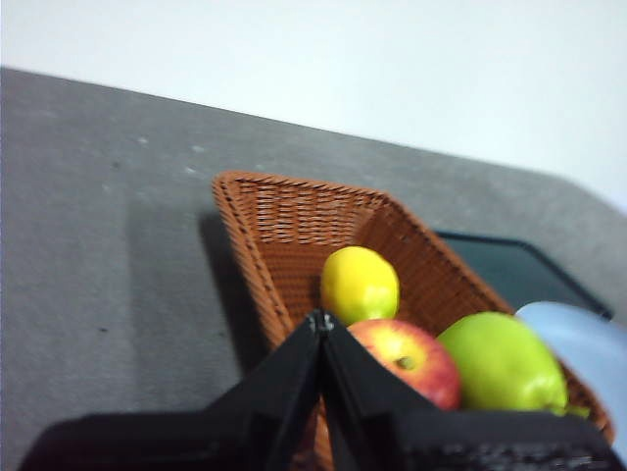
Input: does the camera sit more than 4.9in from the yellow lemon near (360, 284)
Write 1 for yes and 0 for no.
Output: 1
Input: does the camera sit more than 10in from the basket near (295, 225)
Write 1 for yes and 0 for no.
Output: 1
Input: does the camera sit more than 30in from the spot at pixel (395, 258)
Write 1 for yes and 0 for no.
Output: 0
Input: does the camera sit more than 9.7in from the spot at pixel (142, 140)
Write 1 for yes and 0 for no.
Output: 1
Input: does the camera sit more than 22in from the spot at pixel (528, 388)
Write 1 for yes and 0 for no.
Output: 0
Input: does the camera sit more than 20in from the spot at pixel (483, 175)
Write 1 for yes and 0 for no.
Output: 1
